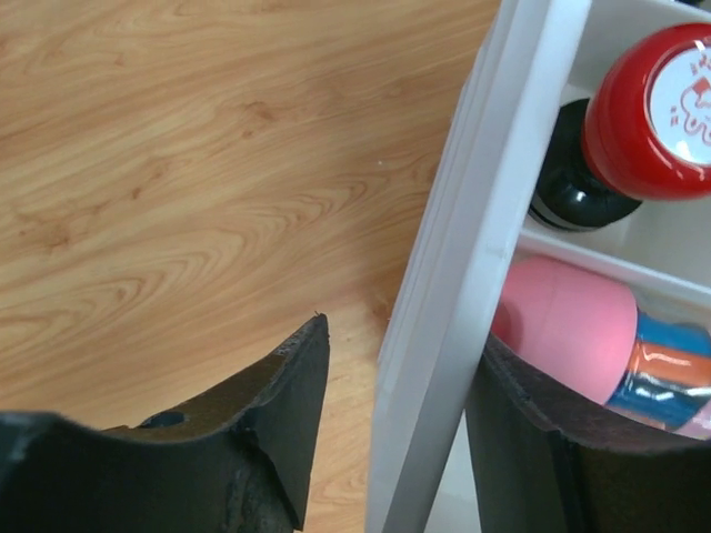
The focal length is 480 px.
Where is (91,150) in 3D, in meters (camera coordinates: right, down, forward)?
(-0.199, -0.088, 0.382)

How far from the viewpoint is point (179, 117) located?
377 millimetres

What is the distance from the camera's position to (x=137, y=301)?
0.38 m

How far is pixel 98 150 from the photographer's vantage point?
38.1cm

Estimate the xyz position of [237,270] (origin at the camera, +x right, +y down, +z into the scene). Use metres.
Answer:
(-0.089, 0.003, 0.376)

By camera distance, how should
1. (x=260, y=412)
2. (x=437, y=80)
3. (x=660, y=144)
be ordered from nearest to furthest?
(x=260, y=412) < (x=660, y=144) < (x=437, y=80)

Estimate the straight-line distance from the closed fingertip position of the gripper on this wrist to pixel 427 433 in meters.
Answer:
0.04

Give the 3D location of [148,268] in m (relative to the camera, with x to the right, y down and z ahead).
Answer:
(-0.157, 0.001, 0.380)

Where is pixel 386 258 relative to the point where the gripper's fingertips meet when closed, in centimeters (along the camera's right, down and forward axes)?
(1.2, -2.5, 21.9)

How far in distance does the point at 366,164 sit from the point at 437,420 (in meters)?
0.28

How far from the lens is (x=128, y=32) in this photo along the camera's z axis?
378 mm

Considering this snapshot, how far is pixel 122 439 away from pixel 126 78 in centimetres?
40.1

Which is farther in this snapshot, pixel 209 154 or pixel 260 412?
pixel 209 154

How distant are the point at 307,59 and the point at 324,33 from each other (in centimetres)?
2.4

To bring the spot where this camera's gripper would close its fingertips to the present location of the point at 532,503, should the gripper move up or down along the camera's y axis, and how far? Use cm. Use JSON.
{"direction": "down", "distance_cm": 1.8}

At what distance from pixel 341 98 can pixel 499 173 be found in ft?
0.97

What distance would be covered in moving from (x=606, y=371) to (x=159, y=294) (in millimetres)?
327

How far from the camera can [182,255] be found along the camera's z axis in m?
0.38

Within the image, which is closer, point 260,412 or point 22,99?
point 260,412

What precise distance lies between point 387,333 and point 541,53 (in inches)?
11.34

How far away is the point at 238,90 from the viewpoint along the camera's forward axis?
1.225ft

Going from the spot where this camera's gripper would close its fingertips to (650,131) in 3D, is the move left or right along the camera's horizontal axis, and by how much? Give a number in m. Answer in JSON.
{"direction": "right", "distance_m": 0.086}

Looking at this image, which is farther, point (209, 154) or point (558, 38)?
point (209, 154)

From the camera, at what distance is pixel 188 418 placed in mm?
76

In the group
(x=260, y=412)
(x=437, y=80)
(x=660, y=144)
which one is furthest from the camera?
(x=437, y=80)

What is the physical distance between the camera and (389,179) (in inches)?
14.44

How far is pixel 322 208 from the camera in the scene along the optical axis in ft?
1.22
